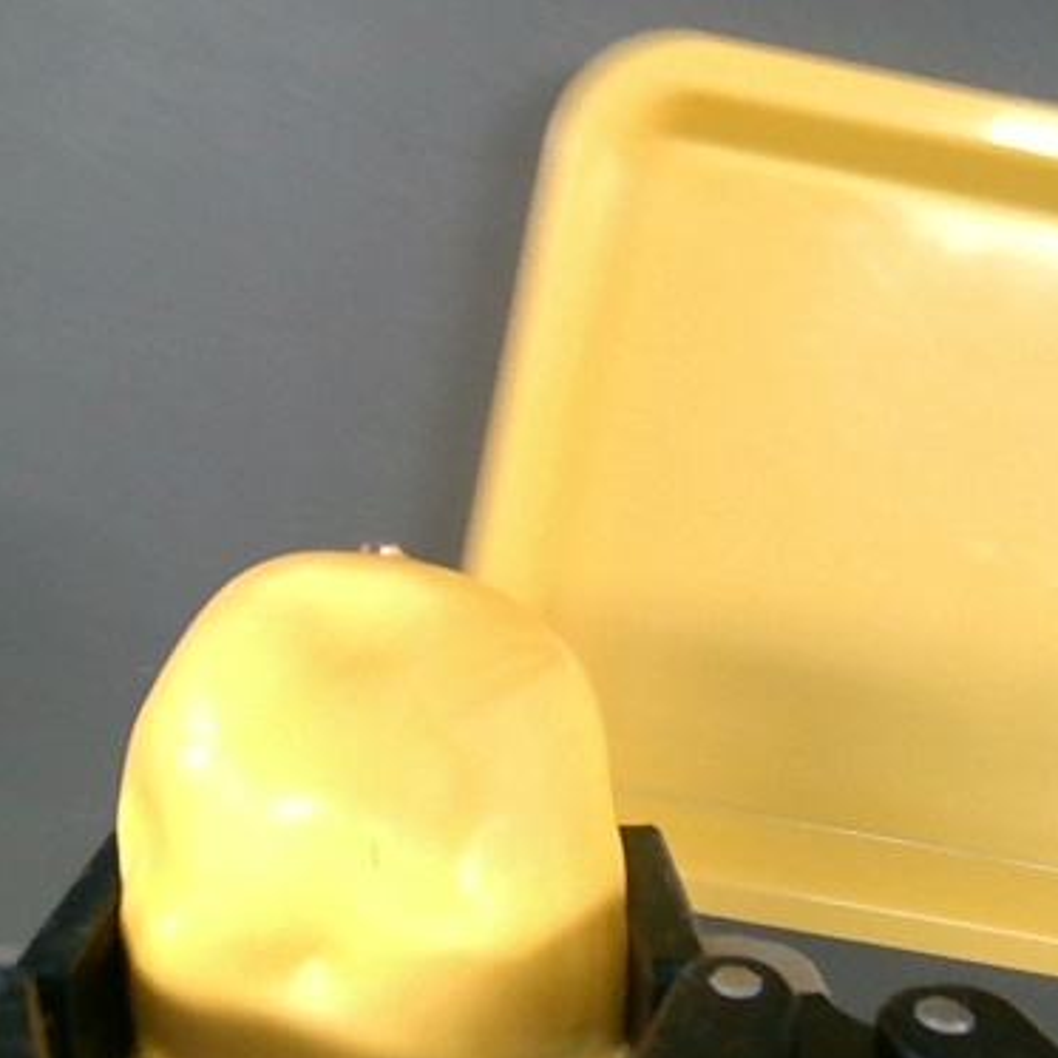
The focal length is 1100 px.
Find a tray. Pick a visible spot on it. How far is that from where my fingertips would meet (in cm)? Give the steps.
Where the fingertips would meet: at (388, 924), depth ~ 16.4 cm
Tray: at (917, 475), depth ~ 35.4 cm
Ahead = object depth - fingertip depth = 35.4 - 16.4 = 19.0 cm
Right of the fingertips ~ 15.9 cm
Down from the fingertips ~ -7.3 cm
Distance = sqrt(ahead**2 + right**2 + down**2) = sqrt(19.0**2 + 15.9**2 + (-7.3)**2) = 25.8 cm
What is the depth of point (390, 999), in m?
0.115
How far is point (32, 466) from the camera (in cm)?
36.3
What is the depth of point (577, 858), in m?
0.125
